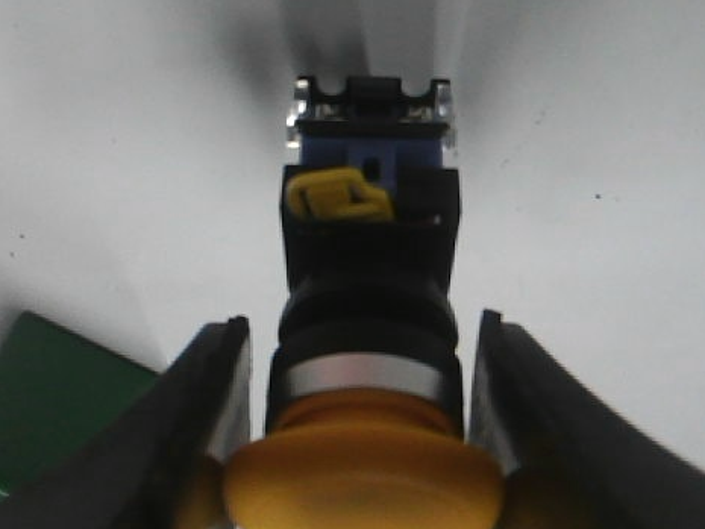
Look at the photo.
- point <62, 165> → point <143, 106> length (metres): 0.029
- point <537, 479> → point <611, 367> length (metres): 0.129
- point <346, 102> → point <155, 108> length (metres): 0.058
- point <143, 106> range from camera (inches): 6.6
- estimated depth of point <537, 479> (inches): 3.4
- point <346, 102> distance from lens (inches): 5.2
